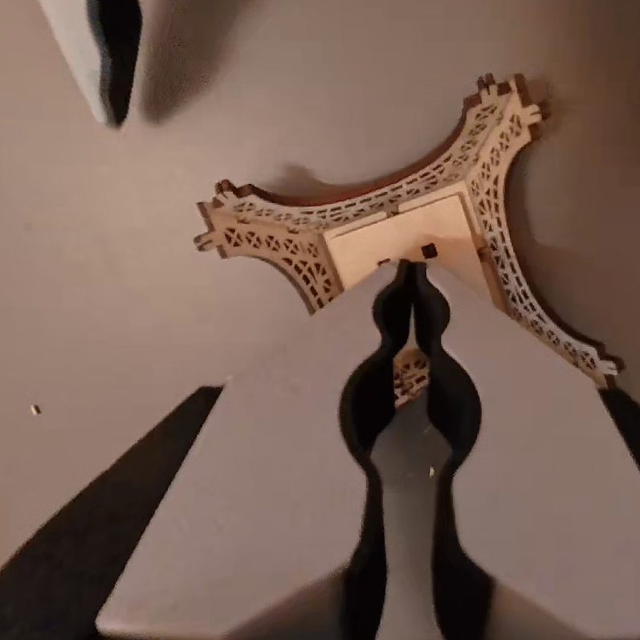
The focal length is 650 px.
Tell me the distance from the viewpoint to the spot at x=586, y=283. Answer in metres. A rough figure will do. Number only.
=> 0.16
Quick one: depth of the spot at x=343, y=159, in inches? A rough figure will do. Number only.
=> 6
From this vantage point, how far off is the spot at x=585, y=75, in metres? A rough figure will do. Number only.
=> 0.15
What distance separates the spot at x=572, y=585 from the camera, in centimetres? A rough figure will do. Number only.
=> 6
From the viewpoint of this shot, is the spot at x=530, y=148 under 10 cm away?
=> nope
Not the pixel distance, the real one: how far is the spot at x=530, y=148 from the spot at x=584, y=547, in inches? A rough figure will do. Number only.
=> 4
